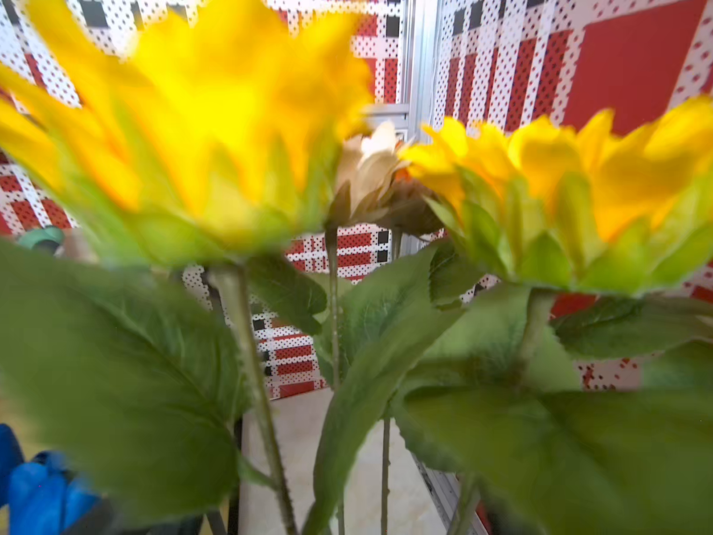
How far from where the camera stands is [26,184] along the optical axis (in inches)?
13.25

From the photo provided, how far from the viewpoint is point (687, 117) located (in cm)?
8.0

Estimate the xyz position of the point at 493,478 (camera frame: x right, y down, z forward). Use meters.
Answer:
(0.031, 0.044, 0.070)

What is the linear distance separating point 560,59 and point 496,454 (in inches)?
11.67

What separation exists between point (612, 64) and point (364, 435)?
0.281 meters

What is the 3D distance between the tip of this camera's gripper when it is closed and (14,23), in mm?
474

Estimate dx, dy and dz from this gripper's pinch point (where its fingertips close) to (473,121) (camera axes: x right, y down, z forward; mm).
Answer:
(138, -206, 254)

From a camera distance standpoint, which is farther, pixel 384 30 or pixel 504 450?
pixel 384 30

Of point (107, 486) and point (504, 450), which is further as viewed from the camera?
point (504, 450)

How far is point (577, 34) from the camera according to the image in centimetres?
23.5

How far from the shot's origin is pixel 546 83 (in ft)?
0.868

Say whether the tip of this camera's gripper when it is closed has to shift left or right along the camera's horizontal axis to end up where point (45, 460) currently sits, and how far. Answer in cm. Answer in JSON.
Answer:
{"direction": "left", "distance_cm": 16.1}

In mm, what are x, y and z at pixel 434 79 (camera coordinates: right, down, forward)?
(105, -237, 408)

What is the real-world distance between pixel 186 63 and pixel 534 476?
0.102 metres

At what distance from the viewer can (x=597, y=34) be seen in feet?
0.731

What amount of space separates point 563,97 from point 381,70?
24.5 centimetres

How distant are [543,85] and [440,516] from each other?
0.482 metres

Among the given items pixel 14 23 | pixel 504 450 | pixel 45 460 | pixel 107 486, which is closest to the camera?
pixel 107 486

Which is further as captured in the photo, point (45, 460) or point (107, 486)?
point (45, 460)

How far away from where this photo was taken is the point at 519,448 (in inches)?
3.00

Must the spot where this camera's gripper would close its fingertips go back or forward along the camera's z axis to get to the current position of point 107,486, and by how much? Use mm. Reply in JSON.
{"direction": "back", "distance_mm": 40}

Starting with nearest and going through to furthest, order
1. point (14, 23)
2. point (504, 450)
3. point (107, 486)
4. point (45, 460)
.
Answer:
point (107, 486) → point (504, 450) → point (45, 460) → point (14, 23)

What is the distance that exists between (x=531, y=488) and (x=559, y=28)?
31.3 centimetres

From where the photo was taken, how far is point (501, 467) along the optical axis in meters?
0.072

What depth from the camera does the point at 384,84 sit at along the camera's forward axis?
1.388 ft

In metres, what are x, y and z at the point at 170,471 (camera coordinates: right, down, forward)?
(-0.046, 0.046, 0.071)

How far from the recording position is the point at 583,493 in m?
0.065
